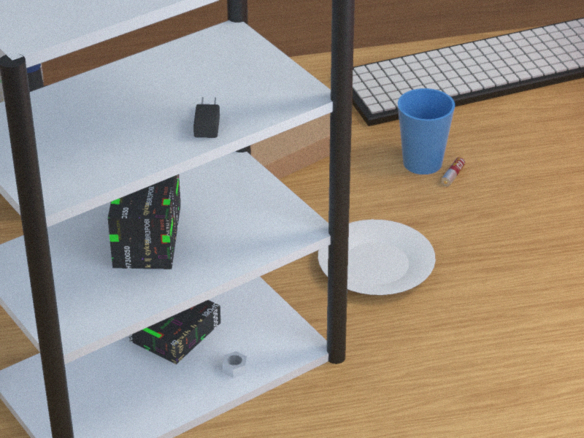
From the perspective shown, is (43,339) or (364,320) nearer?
(43,339)

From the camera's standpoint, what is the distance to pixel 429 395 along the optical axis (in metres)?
1.745

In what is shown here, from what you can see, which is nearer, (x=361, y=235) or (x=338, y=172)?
(x=338, y=172)

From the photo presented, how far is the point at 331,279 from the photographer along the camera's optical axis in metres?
1.708

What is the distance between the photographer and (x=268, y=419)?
171.6cm

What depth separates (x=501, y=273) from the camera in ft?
6.257

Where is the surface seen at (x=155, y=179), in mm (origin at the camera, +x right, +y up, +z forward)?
(-128, 38, 1477)

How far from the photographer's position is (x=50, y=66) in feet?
12.824

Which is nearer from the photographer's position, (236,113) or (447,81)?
(236,113)

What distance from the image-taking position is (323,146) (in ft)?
6.818

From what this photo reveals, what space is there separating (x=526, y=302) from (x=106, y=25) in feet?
2.387

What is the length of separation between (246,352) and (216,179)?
0.662ft

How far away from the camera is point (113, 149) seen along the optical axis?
59.15 inches

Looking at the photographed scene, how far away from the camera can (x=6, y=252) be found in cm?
165.1

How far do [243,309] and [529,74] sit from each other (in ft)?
2.076

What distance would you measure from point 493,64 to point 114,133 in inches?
34.05

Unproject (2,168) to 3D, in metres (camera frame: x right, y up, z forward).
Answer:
(-0.273, 0.048, 1.479)

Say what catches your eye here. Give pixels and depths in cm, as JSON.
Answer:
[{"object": "keyboard", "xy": [473, 69], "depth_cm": 222.8}, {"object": "battery", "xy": [452, 171], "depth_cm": 204.5}]
